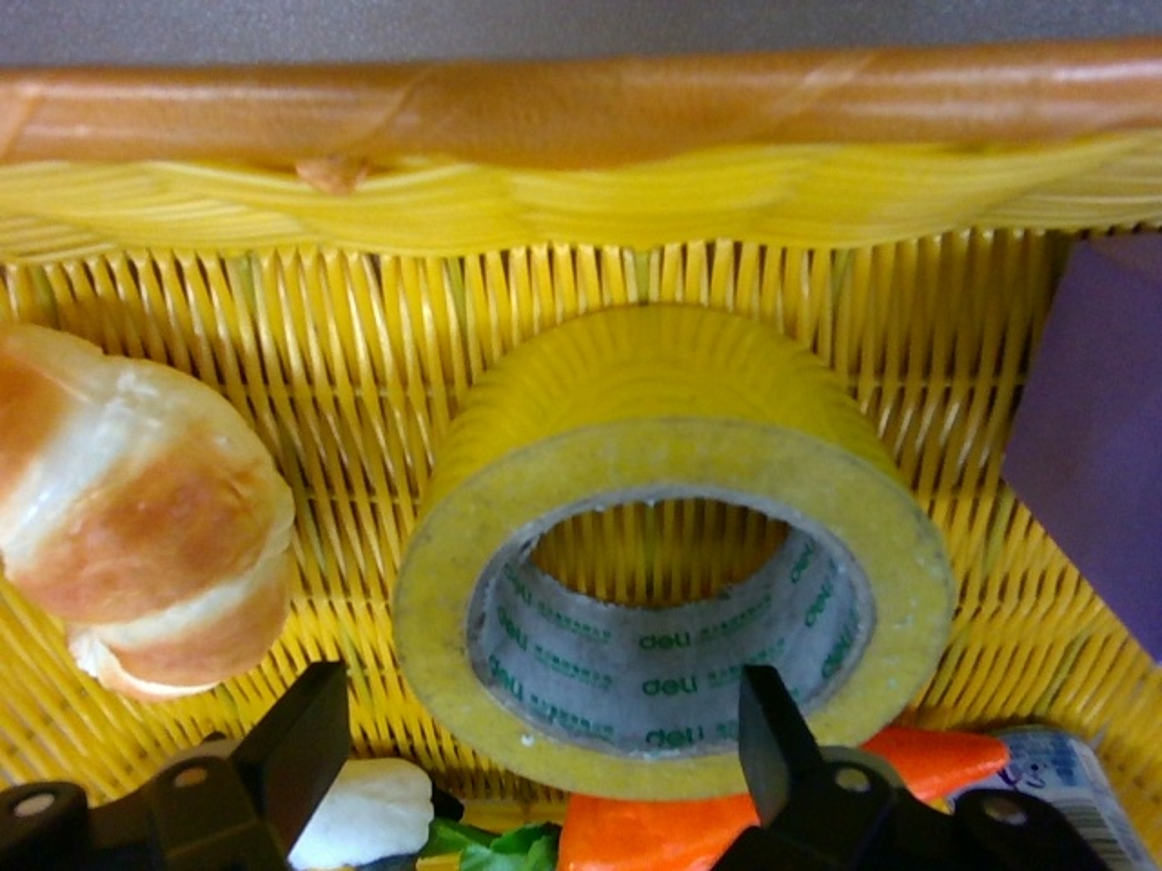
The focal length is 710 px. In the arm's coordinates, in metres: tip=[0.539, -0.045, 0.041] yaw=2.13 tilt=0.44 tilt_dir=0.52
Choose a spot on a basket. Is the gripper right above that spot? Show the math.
Basket: at (336, 285)
Going straight down, the gripper lands at: (542, 709)
Gap right in the image ≈ -0.043 m
Gap up in the image ≈ 0.089 m
Image right, in the arm's axes = (cos(yaw), sin(yaw)) = (cos(2.13), sin(2.13)) = (-0.531, 0.848)
Image up, in the arm's axes = (-sin(yaw), cos(yaw)) = (-0.848, -0.531)
Move = gap right × image right + gap up × image up = -0.043 × (-0.531, 0.848) + 0.089 × (-0.848, -0.531) = (-0.053, -0.084) m
New position = tip + move = (0.539, -0.045) + (-0.053, -0.084) = (0.486, -0.129) m
Length of the move = √((-0.053)² + (-0.084)²) = 0.099 m
Lined up (within 0.02 m)? 0.099 ≥ 0.02, so no
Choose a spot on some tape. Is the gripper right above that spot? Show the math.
Tape: at (656, 403)
Going straight down, the gripper lands at: (542, 709)
Gap right in the image ≈ 0.024 m
Gap up in the image ≈ 0.082 m
Image right, in the arm's axes = (cos(yaw), sin(yaw)) = (cos(2.13), sin(2.13)) = (-0.531, 0.848)
Image up, in the arm's axes = (-sin(yaw), cos(yaw)) = (-0.848, -0.531)
Move = gap right × image right + gap up × image up = 0.024 × (-0.531, 0.848) + 0.082 × (-0.848, -0.531) = (-0.082, -0.023) m
New position = tip + move = (0.539, -0.045) + (-0.082, -0.023) = (0.457, -0.068) m
Length of the move = √((-0.082)² + (-0.023)²) = 0.085 m
Lined up (within 0.02 m)? 0.085 ≥ 0.02, so no
